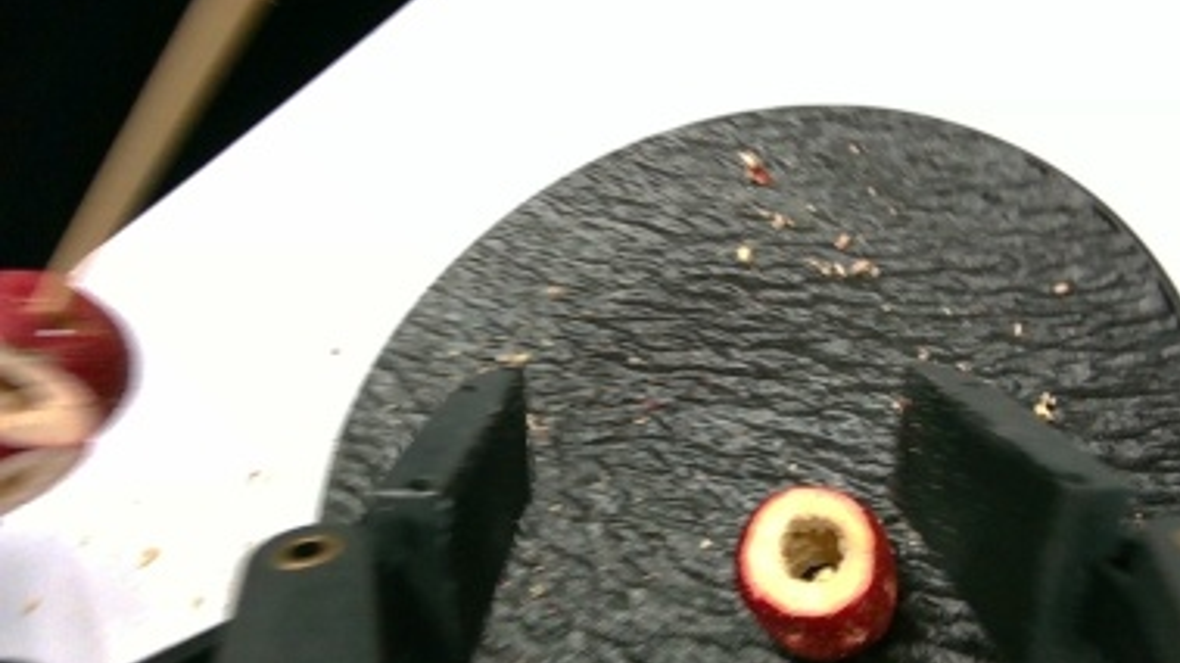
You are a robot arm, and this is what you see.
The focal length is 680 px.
<question>open gripper how much for the fruit at (817,574)? Report lengths in cm. Digits only.</question>
<answer>2.7</answer>
<question>Compute the depth of the dark textured plate in camera coordinates. Report lengths in cm. Digits only.</question>
<answer>18.2</answer>
